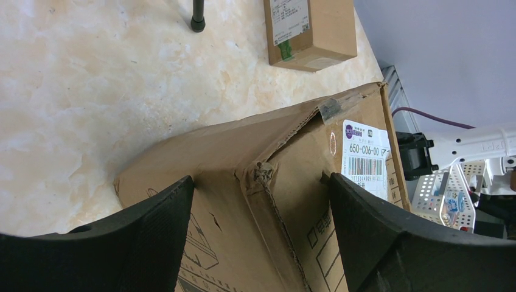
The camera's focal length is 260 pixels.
The along-axis distance from the fingertips to the white shipping label at (x=283, y=22) works out to 330 millimeters.
The straight-line distance between the gripper tips and the box at (x=310, y=24) is 300 millimeters.
Relative to the jaws, the side-to-side position of the white shipping label at (x=283, y=22) is 33 millimeters right.
